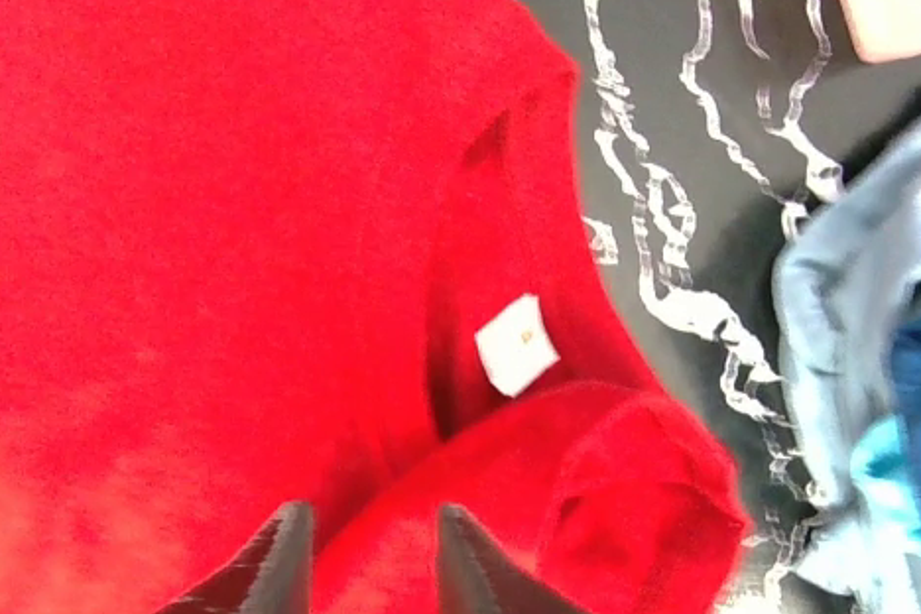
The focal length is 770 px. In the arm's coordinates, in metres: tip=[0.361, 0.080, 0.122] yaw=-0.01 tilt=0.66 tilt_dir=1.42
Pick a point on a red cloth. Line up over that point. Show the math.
Red cloth: pixel (132, 239)
Going straight down, the gripper lands at: (339, 413)
Offset right in the picture ≈ -0.061 m
Offset up in the picture ≈ 0.056 m
Picture right, in the arm's axes = (cos(yaw), sin(yaw)) = (cos(-0.01), sin(-0.01)) = (1.000, -0.010)
Picture up, in the arm's axes = (-sin(yaw), cos(yaw)) = (0.010, 1.000)
Move = offset right * picture right + offset up * picture up = -0.061 * (1.000, -0.010) + 0.056 * (0.010, 1.000) = (-0.060, 0.057) m
Target = tip + move = (0.361, 0.080) + (-0.060, 0.057) = (0.301, 0.137) m
Distance to move = sqrt((-0.060)^2 + 0.057^2) = 0.083 m
Lined up already (within 0.02 m)? 0.083 >= 0.02, so no
